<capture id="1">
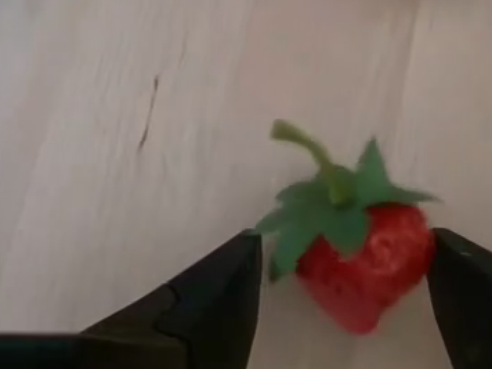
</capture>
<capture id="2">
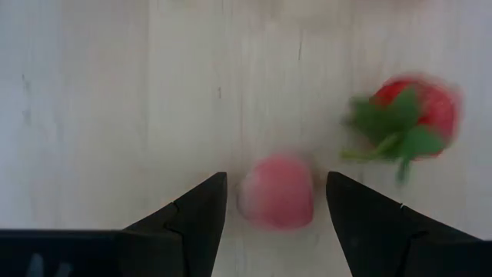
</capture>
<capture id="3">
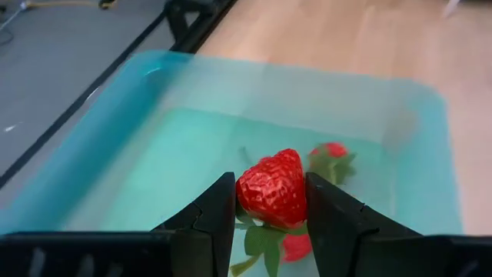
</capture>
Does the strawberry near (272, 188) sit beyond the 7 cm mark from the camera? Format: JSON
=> {"result": true}
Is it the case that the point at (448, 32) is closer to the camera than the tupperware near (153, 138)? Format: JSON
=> {"result": false}
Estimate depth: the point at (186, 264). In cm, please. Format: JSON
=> {"result_cm": 4.4}
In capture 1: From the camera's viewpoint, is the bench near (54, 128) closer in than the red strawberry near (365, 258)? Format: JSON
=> {"result": false}
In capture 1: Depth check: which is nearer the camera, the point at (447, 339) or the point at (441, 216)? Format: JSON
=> {"result": "point at (447, 339)"}
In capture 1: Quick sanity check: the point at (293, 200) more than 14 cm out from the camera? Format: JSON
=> {"result": false}
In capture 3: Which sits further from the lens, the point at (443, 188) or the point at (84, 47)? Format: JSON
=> {"result": "point at (84, 47)"}
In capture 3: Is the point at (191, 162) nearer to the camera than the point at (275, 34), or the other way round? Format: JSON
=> {"result": "point at (191, 162)"}
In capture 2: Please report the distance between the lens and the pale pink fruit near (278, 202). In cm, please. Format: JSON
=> {"result_cm": 9.5}
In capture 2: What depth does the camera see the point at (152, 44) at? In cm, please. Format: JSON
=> {"result_cm": 11.7}
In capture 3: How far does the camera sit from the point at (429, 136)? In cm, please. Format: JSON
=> {"result_cm": 23.1}
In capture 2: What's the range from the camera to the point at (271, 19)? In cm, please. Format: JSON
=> {"result_cm": 11.3}
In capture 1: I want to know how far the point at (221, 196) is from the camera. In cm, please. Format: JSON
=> {"result_cm": 11.4}
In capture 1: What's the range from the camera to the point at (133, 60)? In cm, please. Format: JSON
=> {"result_cm": 12.2}
